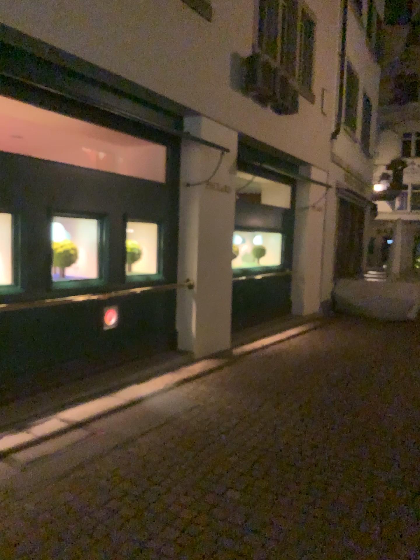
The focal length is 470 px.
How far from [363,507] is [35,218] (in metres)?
3.43

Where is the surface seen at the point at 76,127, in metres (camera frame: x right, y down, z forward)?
(-1.31, -1.45, 4.67)

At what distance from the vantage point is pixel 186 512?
9.12ft

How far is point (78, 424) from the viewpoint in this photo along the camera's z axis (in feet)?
12.5

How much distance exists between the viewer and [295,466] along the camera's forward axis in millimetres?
3404

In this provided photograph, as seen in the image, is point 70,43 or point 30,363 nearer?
point 70,43

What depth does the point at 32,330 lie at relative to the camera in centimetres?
430

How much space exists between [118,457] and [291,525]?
1292 millimetres

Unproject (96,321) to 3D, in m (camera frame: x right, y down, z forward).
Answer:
(-1.19, 0.50, 4.99)

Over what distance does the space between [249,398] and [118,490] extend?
2.05 m

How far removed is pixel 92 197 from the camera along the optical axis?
4.79m

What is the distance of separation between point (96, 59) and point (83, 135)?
786mm

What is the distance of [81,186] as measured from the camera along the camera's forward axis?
466 cm

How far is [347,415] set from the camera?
444 centimetres

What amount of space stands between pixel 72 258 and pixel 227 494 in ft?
8.84

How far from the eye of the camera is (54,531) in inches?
99.2

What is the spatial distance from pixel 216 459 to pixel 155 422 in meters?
0.76

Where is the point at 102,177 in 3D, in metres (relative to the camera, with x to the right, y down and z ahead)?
(-1.11, -1.01, 4.93)

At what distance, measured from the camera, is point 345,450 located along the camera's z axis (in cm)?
370
